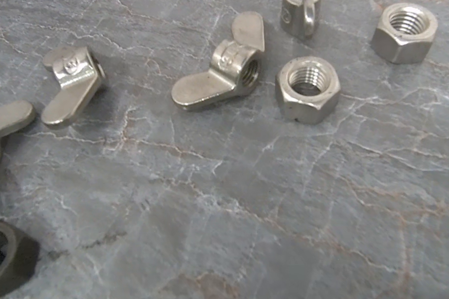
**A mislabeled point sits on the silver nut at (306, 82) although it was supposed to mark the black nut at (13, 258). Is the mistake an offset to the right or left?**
Right.

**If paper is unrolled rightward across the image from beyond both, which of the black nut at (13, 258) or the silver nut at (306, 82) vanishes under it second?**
The silver nut.

